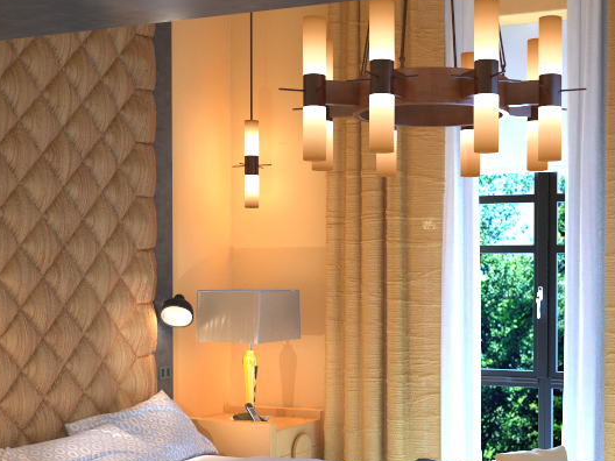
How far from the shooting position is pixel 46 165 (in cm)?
512

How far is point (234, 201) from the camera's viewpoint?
6712mm

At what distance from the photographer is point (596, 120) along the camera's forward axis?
5503mm

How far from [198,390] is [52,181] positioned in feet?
5.91

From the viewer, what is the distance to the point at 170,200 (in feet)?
19.9

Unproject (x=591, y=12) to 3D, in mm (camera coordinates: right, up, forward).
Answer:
(1529, 1178, 5549)

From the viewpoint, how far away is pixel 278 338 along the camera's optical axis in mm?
5981

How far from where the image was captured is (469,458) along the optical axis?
5821mm

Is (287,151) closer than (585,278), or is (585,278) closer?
(585,278)

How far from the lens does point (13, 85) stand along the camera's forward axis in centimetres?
494

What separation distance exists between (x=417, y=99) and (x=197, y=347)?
3.03 metres

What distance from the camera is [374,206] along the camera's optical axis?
19.7 ft

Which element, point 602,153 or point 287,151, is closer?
point 602,153

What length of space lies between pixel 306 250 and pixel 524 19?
1905 mm

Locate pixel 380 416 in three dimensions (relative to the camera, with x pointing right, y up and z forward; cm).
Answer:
(42, -109, 598)

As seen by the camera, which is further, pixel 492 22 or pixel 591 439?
pixel 591 439

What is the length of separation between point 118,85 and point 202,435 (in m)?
1.93

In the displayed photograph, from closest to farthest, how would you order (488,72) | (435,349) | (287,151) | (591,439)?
(488,72) < (591,439) < (435,349) < (287,151)

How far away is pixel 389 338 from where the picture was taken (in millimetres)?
5937

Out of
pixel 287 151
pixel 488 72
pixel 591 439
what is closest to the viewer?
pixel 488 72

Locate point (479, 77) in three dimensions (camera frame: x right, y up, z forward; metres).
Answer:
(0.60, 0.53, 3.59)

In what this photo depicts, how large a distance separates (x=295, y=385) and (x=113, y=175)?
1.79 m

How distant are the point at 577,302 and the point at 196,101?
2.59m
